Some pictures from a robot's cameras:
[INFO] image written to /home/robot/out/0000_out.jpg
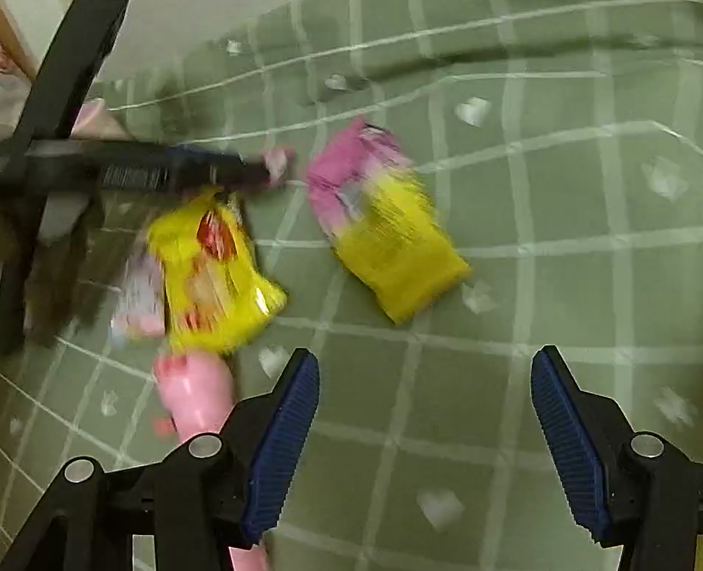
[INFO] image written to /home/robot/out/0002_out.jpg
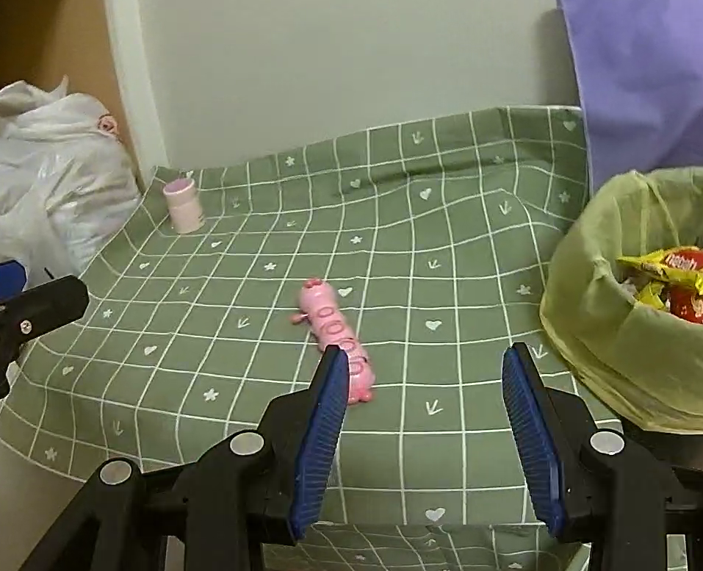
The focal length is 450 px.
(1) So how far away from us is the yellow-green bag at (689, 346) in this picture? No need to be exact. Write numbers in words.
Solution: Two hundred twenty-four millimetres
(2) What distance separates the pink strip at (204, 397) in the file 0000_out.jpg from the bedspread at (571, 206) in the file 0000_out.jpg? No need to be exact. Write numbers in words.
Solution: One hundred eighty-three millimetres
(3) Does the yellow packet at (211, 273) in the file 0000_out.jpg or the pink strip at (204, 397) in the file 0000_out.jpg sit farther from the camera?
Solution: The yellow packet
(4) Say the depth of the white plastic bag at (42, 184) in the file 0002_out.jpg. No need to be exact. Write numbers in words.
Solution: Four hundred forty-nine millimetres
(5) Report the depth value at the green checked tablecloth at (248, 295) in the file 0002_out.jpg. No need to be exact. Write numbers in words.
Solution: Five hundred two millimetres
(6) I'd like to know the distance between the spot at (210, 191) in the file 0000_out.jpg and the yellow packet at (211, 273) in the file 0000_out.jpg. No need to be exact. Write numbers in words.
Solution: Forty-six millimetres
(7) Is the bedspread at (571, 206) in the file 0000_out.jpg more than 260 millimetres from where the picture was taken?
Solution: No
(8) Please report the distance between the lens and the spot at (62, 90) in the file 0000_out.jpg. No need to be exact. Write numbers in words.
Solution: One hundred sixty-nine millimetres
